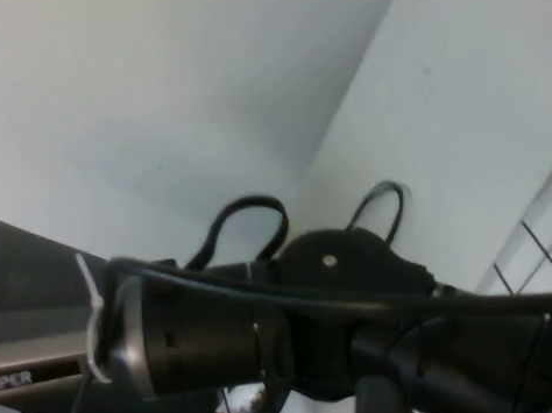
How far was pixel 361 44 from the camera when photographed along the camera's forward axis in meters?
1.220

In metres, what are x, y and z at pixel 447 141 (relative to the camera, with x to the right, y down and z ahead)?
(0.172, -0.065, 0.713)

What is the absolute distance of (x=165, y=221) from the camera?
140.7cm

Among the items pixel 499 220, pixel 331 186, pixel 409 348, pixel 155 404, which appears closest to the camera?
pixel 409 348

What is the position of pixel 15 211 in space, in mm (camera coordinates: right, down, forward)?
(-504, 10, 1381)

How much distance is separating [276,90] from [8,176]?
1.734 feet

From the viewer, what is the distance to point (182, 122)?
129.9 centimetres

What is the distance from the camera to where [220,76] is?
1.253 metres

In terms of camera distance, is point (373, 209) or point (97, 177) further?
point (97, 177)

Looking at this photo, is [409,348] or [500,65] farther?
[500,65]

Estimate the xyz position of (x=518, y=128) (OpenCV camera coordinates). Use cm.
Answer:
(20.1, -6.4, 59.2)

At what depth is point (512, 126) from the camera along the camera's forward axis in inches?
23.71

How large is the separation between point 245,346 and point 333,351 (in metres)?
0.041

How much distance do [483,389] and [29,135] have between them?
1165 millimetres

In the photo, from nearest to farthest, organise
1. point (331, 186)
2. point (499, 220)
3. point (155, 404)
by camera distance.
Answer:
point (499, 220), point (155, 404), point (331, 186)

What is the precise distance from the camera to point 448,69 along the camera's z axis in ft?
2.528

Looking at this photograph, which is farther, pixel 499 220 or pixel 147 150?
pixel 147 150

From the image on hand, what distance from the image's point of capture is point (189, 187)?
137.3cm

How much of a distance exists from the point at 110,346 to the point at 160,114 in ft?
3.245

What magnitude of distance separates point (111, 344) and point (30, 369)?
0.045 meters

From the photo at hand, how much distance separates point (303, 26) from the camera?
120.3 cm

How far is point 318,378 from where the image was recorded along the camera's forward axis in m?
0.318

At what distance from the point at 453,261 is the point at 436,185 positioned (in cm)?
11.1
